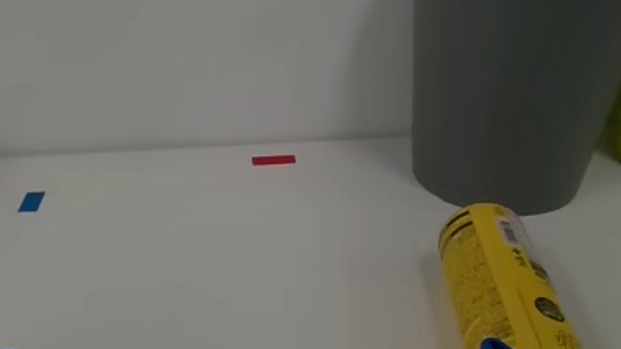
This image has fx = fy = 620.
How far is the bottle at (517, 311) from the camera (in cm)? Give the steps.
Physical size ≈ 6.2 cm
Edges: (462, 339), (555, 293)
Size in the image = √((555 - 462)² + (339 - 293)²) = 104 px
Distance from the camera = focal length × physical size / size in the image = 620 × 6.2 / 104 = 37.0 cm
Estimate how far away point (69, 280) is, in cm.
49.2
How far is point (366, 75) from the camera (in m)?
0.661
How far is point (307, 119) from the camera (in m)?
0.684
